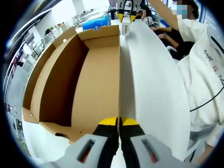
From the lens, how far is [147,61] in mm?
214

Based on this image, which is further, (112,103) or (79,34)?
(79,34)

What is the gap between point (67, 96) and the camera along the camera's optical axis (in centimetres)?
17.2

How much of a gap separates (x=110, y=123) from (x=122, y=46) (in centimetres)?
26.0

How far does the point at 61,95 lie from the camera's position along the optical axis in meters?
0.15

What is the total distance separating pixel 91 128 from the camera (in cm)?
14.3

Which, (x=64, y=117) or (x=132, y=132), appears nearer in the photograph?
(x=132, y=132)

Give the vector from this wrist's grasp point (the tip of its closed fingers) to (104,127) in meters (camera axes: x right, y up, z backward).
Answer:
(-0.012, 0.002, 0.052)

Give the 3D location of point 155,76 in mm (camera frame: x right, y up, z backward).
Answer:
(107, 25, -189)

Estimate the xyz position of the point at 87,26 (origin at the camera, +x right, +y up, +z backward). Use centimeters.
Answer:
(-11.2, 21.9, -19.6)

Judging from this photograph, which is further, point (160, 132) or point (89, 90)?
point (89, 90)

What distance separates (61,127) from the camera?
0.342 feet

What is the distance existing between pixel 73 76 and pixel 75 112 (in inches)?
4.42

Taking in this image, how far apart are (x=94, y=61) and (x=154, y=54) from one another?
21.3 centimetres

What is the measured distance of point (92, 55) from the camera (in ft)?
0.82

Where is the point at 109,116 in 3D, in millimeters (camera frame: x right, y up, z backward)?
(-17, -70, -151)

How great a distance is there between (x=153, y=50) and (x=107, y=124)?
28.5 cm

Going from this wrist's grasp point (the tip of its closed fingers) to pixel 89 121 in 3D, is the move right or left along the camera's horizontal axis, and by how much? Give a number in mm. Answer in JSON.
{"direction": "left", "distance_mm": 63}

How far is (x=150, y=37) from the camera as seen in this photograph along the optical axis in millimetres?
283

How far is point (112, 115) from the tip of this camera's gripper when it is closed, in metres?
0.03

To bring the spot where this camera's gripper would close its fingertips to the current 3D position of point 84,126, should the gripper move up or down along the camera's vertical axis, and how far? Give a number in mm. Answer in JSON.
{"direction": "down", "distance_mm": 50}

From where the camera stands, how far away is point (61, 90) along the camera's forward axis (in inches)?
5.96

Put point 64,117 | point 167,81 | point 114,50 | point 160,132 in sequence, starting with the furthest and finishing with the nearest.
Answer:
point 114,50
point 167,81
point 64,117
point 160,132

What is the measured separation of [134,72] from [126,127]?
6.10 inches

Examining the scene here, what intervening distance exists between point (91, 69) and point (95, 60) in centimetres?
4.1

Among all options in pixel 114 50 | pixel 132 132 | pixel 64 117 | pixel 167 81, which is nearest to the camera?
pixel 132 132

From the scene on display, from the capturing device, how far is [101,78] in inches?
7.69
